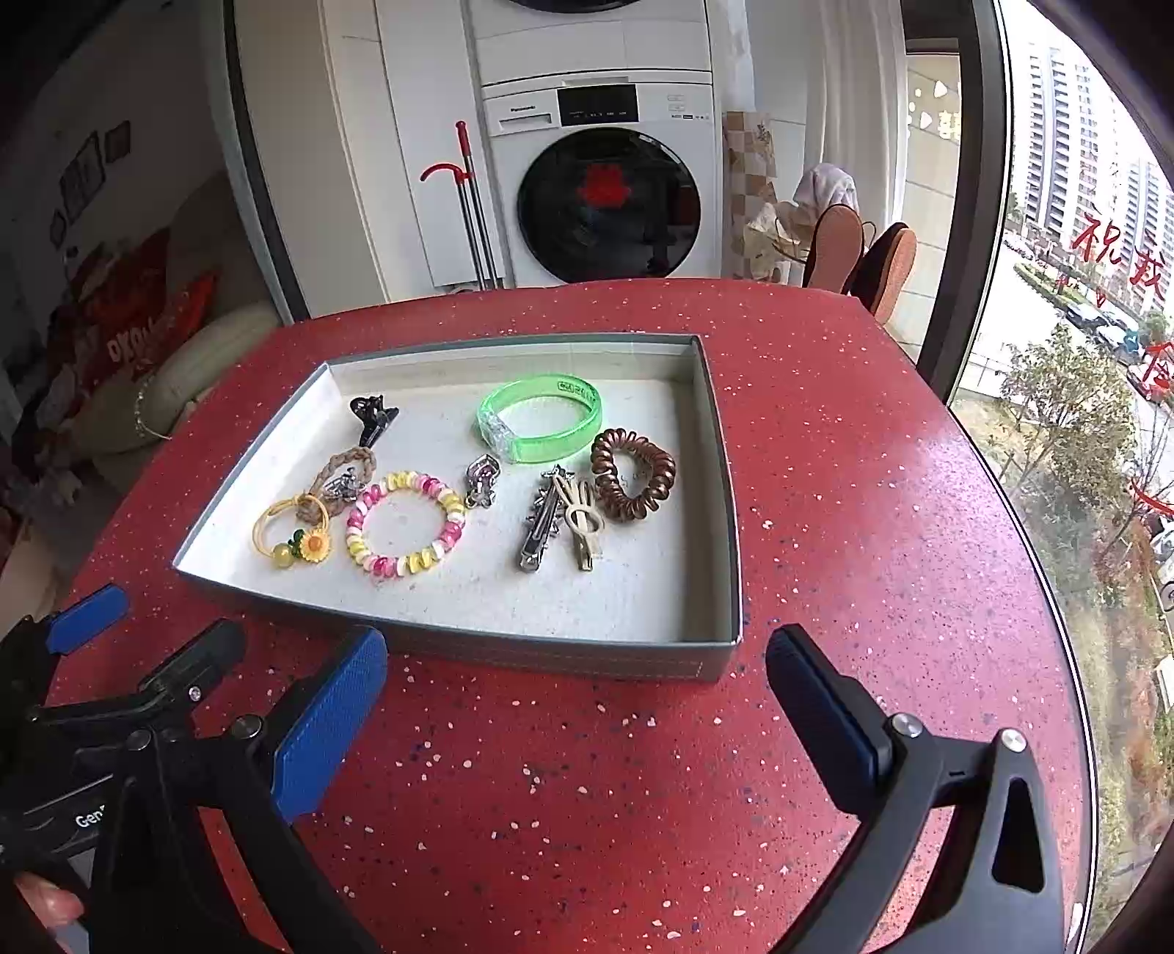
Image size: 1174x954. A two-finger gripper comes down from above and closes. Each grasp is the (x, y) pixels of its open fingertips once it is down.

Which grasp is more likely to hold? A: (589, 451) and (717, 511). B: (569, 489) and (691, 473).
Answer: B

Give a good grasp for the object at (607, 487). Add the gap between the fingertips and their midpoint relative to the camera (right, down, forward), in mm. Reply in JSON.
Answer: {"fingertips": [[573, 473], [688, 488]], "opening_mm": 59, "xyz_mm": [27, -10, 224]}

